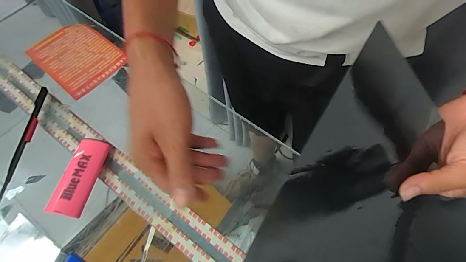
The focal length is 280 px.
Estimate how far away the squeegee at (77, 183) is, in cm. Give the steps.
Endpoints: (96, 139), (61, 215)
Actual span ≈ 9.8 cm
Span in pixels = √((96 − 61)² + (215 − 139)²) = 84 px
Distance = focal length × actual span ÷ span in pixels = 280 × 9.8 ÷ 84 = 32.7 cm
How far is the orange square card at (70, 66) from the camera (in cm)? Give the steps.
Endpoints: (54, 32), (104, 81)
Actual span ≈ 10.9 cm
Span in pixels = √((104 − 54)² + (81 − 32)²) = 70 px
Distance = focal length × actual span ÷ span in pixels = 280 × 10.9 ÷ 70 = 43.6 cm
